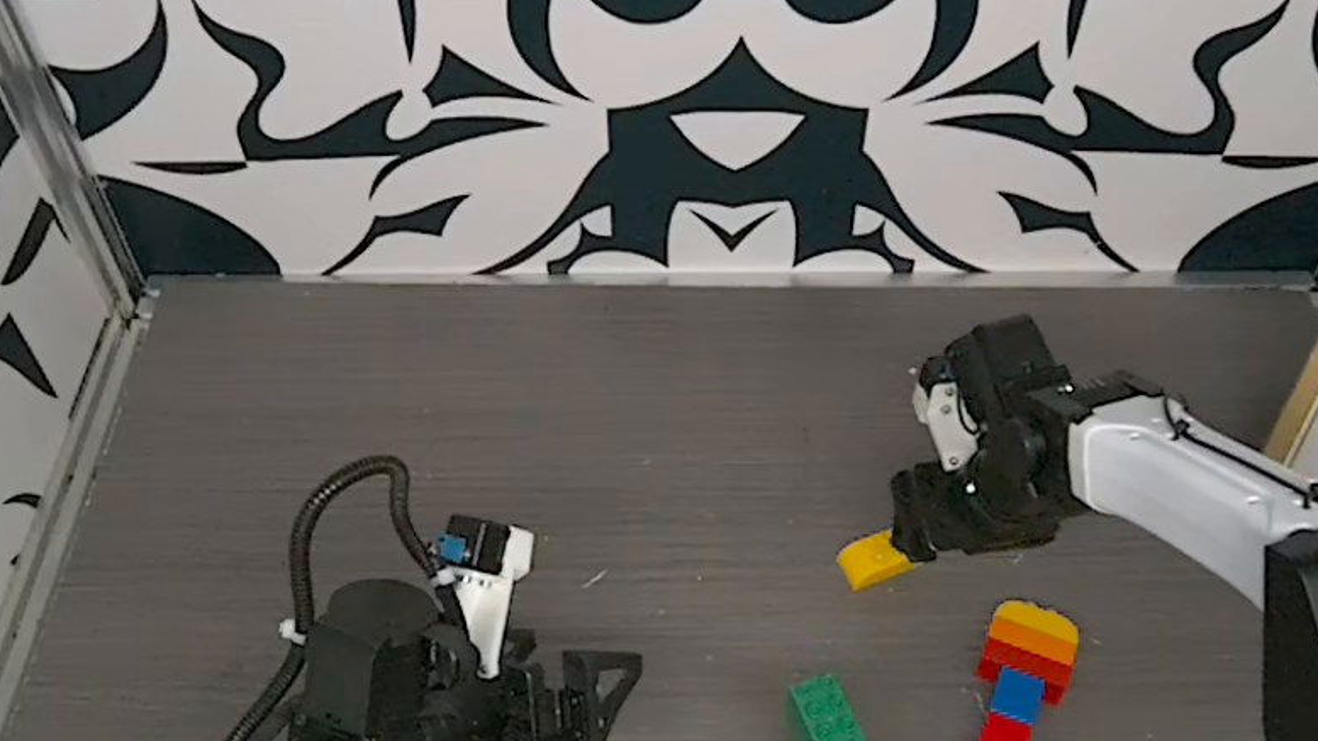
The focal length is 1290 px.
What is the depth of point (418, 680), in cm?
68.0
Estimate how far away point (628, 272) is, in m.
1.261
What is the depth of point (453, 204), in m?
1.209
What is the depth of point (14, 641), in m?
1.048
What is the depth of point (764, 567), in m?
1.038
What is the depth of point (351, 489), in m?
0.634
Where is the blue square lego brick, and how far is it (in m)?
(1010, 699), 0.963 m
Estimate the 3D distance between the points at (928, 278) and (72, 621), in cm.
82.7
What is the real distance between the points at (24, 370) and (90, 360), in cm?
12.6
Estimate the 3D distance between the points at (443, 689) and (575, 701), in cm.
7.7
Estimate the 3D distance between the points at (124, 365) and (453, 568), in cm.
61.1
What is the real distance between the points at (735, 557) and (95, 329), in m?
0.691
